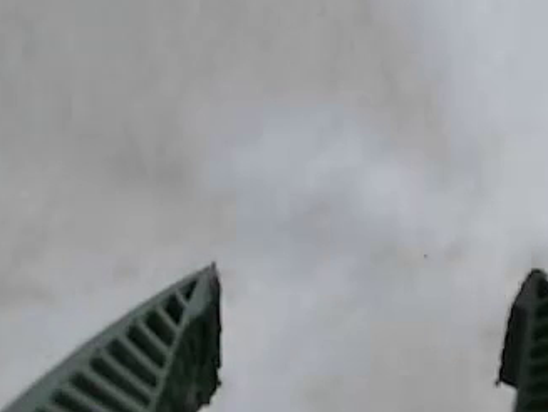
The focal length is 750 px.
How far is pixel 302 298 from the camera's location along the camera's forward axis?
14.6cm

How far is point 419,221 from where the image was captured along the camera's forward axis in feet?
0.48

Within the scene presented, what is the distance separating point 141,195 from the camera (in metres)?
0.14

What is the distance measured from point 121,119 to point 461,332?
0.08 m

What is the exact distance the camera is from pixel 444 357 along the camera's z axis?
0.15m

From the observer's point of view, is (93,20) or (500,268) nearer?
(93,20)

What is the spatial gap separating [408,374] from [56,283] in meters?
0.07

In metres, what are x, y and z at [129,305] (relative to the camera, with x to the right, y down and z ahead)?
(-0.027, 0.018, 0.141)

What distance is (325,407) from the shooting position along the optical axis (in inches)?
5.97

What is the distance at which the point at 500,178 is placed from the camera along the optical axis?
0.480 ft

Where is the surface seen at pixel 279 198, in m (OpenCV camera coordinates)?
(0.001, -0.001, 0.141)

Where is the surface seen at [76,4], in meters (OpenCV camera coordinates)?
(-0.034, -0.035, 0.128)

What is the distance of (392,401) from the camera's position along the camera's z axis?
0.15 m

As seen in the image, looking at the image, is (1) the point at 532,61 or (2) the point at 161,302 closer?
(2) the point at 161,302

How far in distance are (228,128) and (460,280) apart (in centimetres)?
5.5

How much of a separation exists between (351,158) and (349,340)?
36mm

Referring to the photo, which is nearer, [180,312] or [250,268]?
[180,312]

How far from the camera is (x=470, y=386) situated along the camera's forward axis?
15.5cm

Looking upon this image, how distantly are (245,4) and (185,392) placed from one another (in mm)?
67

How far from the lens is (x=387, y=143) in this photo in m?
0.14

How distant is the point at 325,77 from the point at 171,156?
32 millimetres
